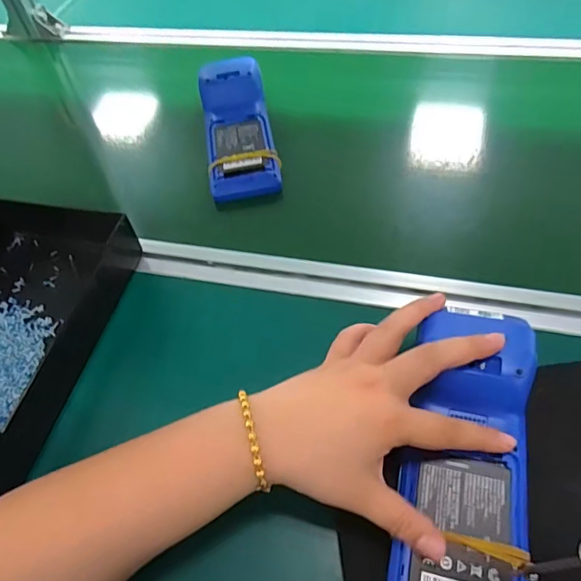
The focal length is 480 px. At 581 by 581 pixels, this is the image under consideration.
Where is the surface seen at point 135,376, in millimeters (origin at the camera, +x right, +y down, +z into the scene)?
(-140, 78, 430)

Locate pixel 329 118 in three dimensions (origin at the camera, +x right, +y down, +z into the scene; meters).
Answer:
(0.123, -0.537, 1.485)

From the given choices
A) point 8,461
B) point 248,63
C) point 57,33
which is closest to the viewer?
point 8,461

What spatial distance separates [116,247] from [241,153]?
0.194m

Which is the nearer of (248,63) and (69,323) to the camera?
(69,323)

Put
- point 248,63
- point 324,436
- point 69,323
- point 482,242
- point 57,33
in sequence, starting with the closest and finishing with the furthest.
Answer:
point 324,436, point 69,323, point 248,63, point 57,33, point 482,242

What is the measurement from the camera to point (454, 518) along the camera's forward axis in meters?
0.302

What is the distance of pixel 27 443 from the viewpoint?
0.365m

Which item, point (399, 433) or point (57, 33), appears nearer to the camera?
point (399, 433)

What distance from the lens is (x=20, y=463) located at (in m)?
0.361

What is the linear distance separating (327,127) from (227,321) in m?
1.213

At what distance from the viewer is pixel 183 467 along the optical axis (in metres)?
0.294

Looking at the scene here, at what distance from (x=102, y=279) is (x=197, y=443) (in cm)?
19.9

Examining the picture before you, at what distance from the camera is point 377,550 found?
30.5 centimetres

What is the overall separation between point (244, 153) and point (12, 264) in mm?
276

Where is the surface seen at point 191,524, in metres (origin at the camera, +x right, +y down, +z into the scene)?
(-0.060, 0.143, 0.291)

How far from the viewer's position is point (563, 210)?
4.213 feet

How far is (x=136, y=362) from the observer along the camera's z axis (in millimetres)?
437

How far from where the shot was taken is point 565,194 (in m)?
1.277

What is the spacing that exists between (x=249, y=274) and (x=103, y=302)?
0.142 m

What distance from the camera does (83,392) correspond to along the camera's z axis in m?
0.408

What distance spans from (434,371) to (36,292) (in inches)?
15.03

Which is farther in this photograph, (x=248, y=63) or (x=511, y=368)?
(x=248, y=63)
